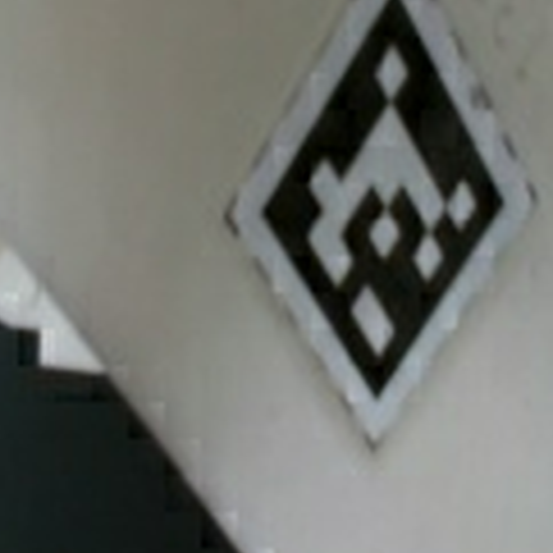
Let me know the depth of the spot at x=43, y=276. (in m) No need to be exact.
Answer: 0.08 metres or so.
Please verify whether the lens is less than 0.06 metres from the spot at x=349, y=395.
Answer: No.
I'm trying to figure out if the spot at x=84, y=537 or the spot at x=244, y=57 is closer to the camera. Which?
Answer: That would be the spot at x=244, y=57.
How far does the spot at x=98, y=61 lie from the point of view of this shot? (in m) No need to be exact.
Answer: The camera is 0.07 metres from the spot at x=98, y=61.
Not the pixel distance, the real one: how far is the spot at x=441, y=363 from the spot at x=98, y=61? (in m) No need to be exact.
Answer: I'd say 0.04 metres.
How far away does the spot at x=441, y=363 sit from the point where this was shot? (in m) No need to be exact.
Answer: Maybe 0.09 metres.
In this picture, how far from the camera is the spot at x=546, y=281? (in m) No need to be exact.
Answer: Depth: 0.08 metres.
